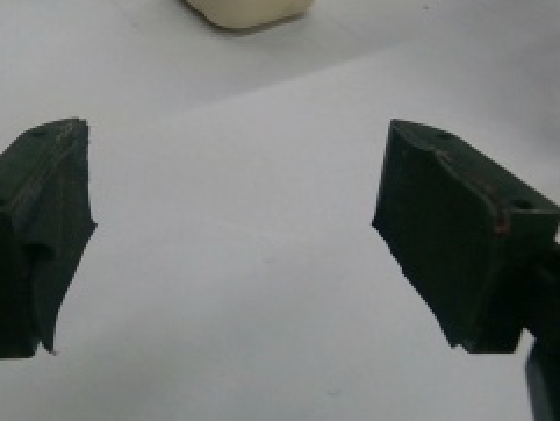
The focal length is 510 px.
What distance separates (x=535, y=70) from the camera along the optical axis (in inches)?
13.23

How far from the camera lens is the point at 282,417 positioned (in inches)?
6.59

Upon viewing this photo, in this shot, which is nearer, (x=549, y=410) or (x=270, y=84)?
(x=549, y=410)

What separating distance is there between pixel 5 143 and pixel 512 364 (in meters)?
0.228

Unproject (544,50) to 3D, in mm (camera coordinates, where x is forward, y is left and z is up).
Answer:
(356, -174, 107)

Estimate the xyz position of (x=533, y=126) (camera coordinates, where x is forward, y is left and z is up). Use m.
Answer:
(0.296, -0.137, 0.046)

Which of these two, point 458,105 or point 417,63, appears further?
point 417,63

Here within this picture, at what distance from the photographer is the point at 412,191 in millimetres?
102

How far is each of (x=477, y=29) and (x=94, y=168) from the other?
27.9 centimetres

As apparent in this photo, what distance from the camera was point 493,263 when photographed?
0.083 metres

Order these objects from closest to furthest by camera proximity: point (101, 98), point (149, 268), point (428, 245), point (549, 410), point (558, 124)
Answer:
point (549, 410) < point (428, 245) < point (149, 268) < point (101, 98) < point (558, 124)

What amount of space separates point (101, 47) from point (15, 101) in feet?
0.207

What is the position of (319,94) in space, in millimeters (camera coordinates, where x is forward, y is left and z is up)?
(282, -21, 64)

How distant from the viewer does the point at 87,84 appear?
252 mm

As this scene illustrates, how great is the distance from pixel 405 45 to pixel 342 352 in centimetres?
21.9

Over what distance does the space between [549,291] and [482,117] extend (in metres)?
0.232

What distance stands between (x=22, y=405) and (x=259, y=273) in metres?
0.095

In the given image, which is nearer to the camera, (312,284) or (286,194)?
(312,284)

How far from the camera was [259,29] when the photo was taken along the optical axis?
1.033 ft

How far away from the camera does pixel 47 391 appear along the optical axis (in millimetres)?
155

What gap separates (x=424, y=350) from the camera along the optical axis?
19.4 centimetres

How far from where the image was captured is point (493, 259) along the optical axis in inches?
3.27

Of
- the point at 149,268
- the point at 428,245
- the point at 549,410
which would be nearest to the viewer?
the point at 549,410
